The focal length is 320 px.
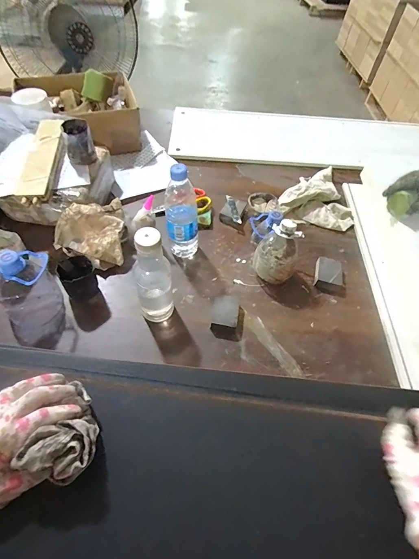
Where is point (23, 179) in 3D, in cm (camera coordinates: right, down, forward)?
(-37.8, -20.4, 65.2)

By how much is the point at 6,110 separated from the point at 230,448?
80.7 cm

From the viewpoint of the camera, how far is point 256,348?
0.59 metres

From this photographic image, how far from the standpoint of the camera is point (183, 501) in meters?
0.35

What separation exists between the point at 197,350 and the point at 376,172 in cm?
73.6

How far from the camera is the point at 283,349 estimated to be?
59.3 centimetres

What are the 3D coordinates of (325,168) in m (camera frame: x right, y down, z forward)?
(0.319, -0.306, 0.882)

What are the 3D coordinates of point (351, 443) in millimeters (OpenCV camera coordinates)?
(160, 185, 361)

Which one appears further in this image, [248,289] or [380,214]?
[380,214]

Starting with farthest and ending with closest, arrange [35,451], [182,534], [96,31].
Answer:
[96,31], [182,534], [35,451]

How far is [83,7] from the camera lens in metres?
1.00

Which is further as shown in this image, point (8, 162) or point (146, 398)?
point (8, 162)

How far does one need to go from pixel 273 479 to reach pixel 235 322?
0.28m

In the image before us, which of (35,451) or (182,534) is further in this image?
(182,534)

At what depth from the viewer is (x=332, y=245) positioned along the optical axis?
74.6cm

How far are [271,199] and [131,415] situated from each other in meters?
0.58

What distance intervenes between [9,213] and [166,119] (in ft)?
1.86

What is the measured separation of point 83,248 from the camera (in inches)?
26.15

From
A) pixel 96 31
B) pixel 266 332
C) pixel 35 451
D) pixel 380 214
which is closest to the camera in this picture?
pixel 35 451

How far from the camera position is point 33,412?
1.083 feet

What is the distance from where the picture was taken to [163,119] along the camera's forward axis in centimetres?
102.2

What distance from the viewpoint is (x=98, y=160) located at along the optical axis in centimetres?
72.5

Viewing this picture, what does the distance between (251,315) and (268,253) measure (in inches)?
5.04
